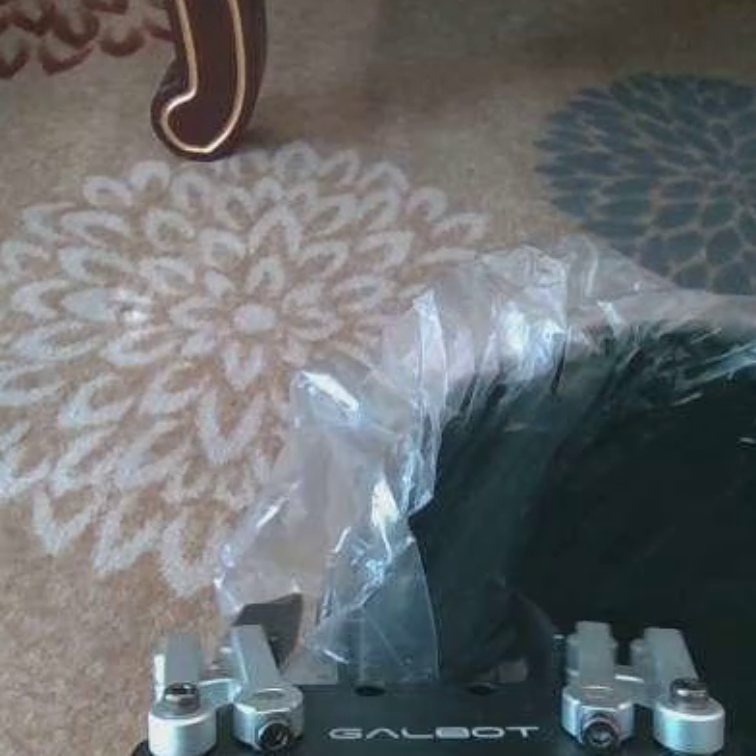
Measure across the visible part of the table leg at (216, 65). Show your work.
Actual size ≈ 7.4 cm
Edges: (173, 63), (263, 68)
Size in pixels = √((263 − 173)² + (68 − 63)²) = 90 px
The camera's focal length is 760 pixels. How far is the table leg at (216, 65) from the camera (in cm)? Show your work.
Depth = focal length × actual size ÷ size in pixels = 760 × 7.4 ÷ 90 = 62.5 cm
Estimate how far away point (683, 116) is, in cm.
76.9
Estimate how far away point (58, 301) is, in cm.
56.5
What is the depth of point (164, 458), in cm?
49.1
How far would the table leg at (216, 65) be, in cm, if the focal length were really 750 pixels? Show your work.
Depth = focal length × actual size ÷ size in pixels = 750 × 7.4 ÷ 90 = 61.7 cm
